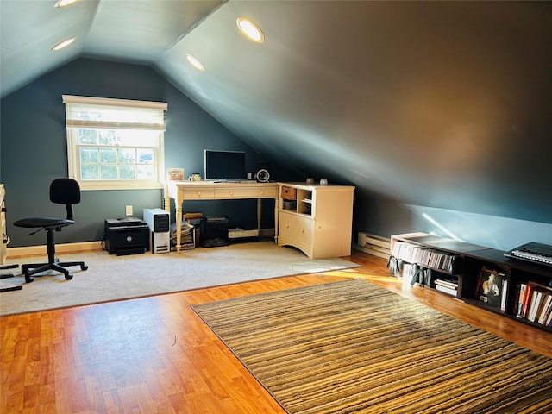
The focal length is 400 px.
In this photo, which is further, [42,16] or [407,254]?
[407,254]

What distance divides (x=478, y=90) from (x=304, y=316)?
1.85 metres

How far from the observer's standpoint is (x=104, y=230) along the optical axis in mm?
4910

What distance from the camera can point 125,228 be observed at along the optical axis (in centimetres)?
459

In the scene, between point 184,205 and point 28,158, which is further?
point 184,205

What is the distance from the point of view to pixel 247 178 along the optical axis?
5527 mm

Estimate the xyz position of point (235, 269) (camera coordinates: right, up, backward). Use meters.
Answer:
(-0.41, -0.64, -4.09)

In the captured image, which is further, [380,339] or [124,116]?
[124,116]

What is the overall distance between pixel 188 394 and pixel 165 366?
0.31m

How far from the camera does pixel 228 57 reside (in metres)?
3.61

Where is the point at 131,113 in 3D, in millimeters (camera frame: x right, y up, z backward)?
(-1794, 1162, -4984)

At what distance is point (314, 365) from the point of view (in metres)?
2.26

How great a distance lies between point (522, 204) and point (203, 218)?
11.6ft

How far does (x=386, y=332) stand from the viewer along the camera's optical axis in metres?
2.70

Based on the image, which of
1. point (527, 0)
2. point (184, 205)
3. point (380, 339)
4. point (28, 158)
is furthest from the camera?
point (184, 205)

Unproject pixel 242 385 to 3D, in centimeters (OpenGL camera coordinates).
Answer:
(-17, -92, -206)

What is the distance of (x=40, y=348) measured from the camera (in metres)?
2.40

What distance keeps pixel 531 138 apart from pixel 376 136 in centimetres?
122

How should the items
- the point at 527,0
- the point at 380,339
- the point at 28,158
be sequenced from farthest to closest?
1. the point at 28,158
2. the point at 380,339
3. the point at 527,0

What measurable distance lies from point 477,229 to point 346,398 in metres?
2.43

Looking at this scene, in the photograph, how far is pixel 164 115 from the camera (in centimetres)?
516

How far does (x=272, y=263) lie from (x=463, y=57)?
285 cm

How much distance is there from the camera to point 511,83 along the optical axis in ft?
6.73
